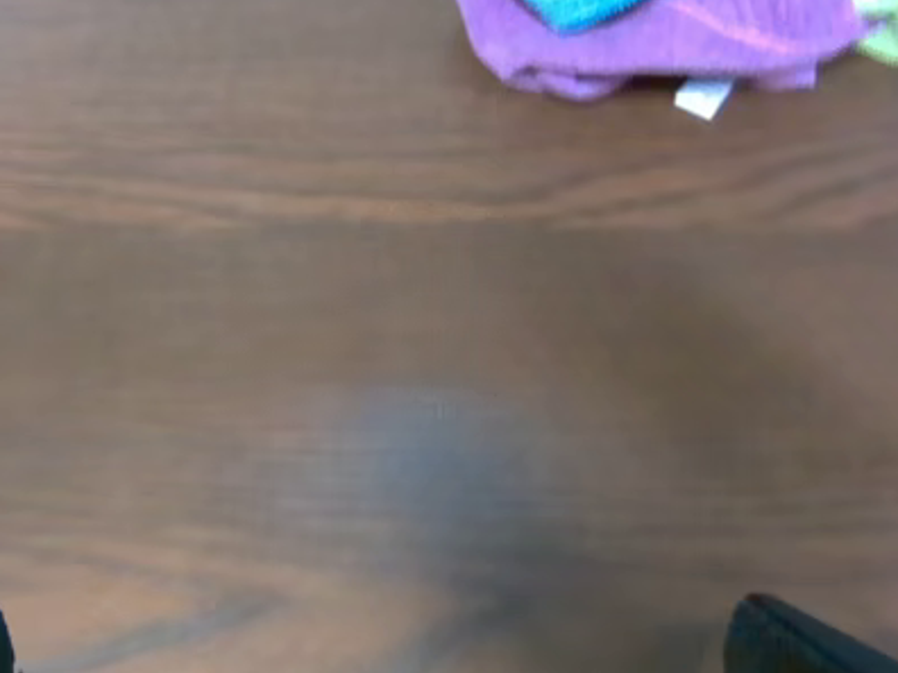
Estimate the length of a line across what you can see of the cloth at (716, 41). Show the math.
Actual size ≈ 18.9 cm
Opposite edges: (470, 41), (853, 41)
Apparent size = 853 - 470 = 383 px
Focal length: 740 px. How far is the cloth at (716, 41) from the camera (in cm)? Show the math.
Depth = focal length · actual size / apparent size = 740 · 18.9 / 383 = 36.5 cm
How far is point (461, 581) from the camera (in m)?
0.267
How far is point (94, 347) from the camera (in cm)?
33.0
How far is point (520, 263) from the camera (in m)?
0.337
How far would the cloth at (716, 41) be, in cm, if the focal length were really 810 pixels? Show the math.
Depth = focal length · actual size / apparent size = 810 · 18.9 / 383 = 40.0 cm
